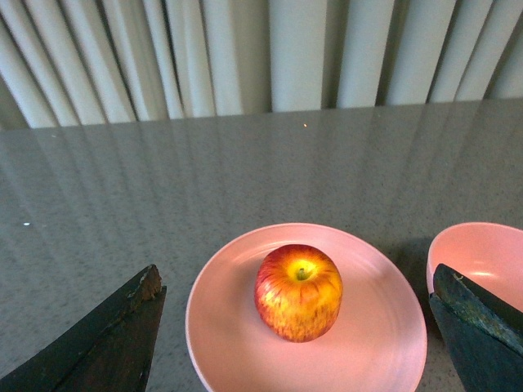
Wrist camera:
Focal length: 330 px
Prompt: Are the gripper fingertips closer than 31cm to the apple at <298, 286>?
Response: Yes

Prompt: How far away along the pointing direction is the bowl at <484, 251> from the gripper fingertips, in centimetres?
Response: 16.3cm

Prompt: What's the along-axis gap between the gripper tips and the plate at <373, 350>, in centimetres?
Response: 8.9cm

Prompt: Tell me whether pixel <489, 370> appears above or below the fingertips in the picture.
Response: Below

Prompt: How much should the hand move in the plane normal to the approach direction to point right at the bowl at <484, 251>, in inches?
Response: Right: 8.0in; down: 4.9in

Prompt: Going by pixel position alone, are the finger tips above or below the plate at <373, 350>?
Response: Above

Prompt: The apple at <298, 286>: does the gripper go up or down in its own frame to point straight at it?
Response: Down

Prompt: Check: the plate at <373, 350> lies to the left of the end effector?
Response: No

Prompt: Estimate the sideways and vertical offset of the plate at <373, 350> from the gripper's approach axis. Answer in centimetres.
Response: Right: 8.2cm; down: 16.7cm

